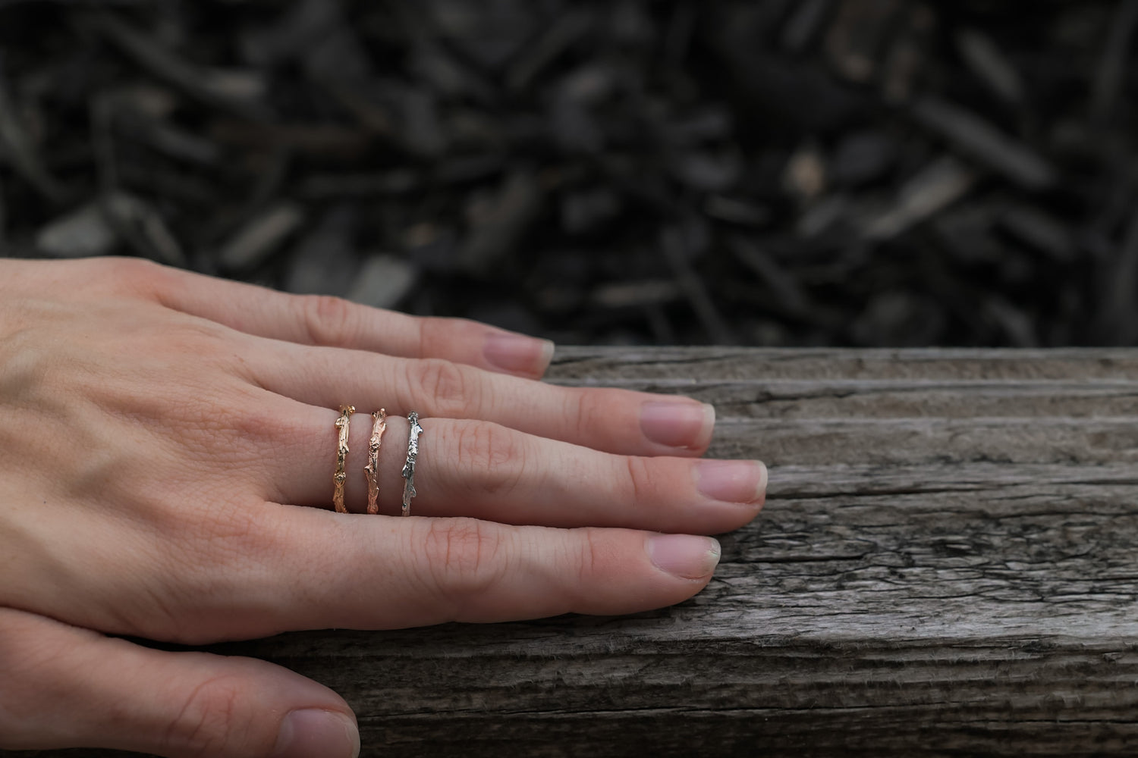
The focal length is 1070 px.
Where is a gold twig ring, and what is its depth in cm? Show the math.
Pixel: (341, 458)
Opposite edges: (338, 512), (345, 405)
Apparent size = √((345 − 338)² + (512 − 405)²) = 107 px
Physical size ≈ 1.7 cm
Distance = focal length × physical size ÷ apparent size = 1070 × 1.7 ÷ 107 = 17.0 cm
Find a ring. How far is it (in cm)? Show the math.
Pixel: (411, 462)
Opposite edges: (407, 515), (414, 411)
Apparent size = √((414 − 407)² + (515 − 411)²) = 104 px
Physical size ≈ 1.7 cm
Distance = focal length × physical size ÷ apparent size = 1070 × 1.7 ÷ 104 = 17.5 cm
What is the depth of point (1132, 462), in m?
0.185
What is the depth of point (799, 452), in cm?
18.7
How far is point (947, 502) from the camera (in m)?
0.178
